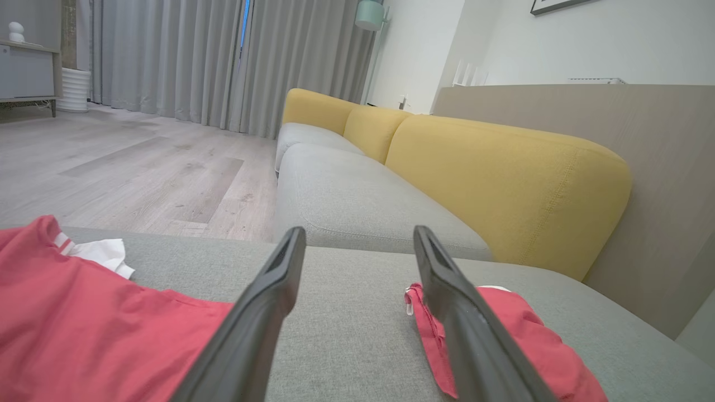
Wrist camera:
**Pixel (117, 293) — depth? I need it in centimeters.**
21.4 cm

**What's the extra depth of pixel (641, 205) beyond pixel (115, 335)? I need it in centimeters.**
54.5 cm

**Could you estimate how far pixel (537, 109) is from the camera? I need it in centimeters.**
110.1 cm

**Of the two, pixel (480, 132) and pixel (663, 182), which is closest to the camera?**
pixel (663, 182)

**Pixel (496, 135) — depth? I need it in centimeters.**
91.8 cm

